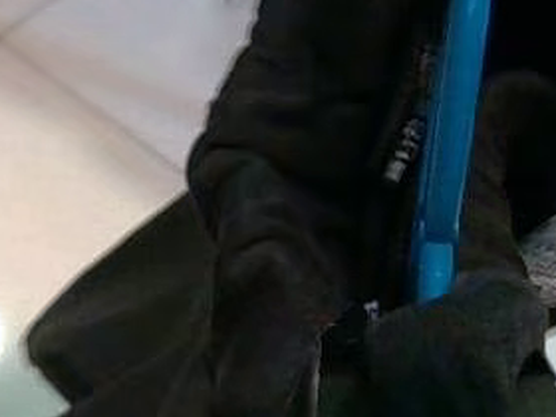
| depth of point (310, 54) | 148 millimetres |
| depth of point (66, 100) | 1089 millimetres |
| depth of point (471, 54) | 110 millimetres |
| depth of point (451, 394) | 69 millimetres |
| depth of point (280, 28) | 150 millimetres |
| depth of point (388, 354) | 74 millimetres |
